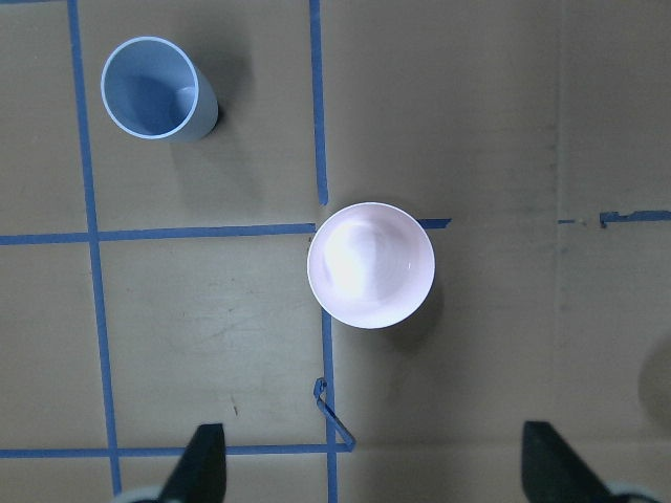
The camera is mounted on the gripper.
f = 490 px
After going 80 centimeters forward, am I still short of the pale pink bowl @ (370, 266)? Write 1 for yes and 0 for no. 0
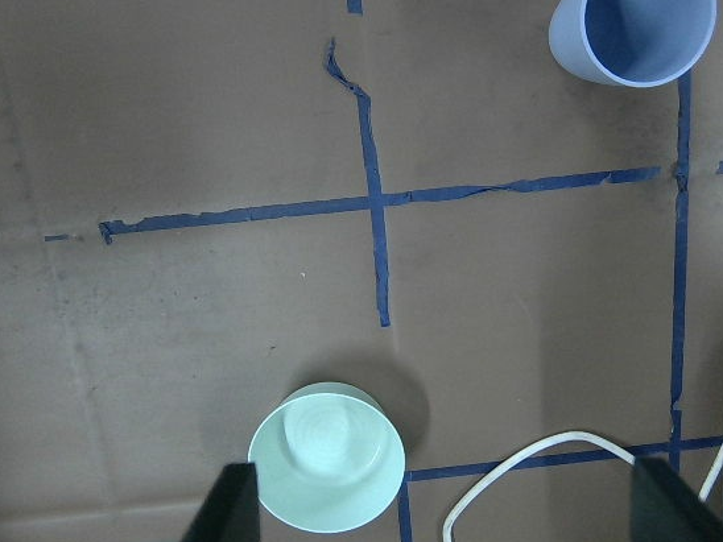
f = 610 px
After going 20 centimeters forward, am I still short of the mint-green bowl @ (327, 456)? Write 1 for yes and 0 for no. 1
